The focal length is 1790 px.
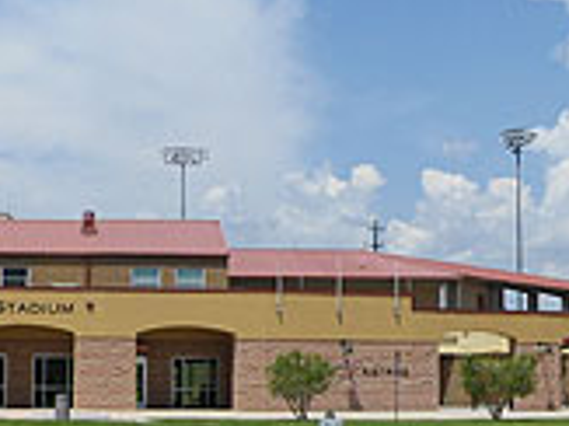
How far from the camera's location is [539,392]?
65222 mm

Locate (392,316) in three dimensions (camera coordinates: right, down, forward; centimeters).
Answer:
(361, 351, 6203)

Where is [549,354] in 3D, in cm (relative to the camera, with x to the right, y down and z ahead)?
(938, 508, 6599)

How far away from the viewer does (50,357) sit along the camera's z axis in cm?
6191

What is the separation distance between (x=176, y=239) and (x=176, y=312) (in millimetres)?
11655

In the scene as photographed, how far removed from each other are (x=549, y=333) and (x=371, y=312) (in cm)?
800

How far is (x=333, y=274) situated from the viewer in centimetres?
7361

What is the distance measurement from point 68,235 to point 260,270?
848 cm

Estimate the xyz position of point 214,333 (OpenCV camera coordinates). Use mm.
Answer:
(-2430, 4155, 62016)

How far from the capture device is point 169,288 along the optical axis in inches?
2571

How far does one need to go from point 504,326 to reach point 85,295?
15.1 metres

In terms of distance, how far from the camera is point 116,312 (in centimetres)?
5972

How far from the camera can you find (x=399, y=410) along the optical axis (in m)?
60.7

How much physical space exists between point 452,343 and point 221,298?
8.69 meters

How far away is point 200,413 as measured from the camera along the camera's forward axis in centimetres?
5638

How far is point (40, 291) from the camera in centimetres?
5926

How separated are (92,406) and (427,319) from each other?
12.0 m

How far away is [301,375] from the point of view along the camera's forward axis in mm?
54480
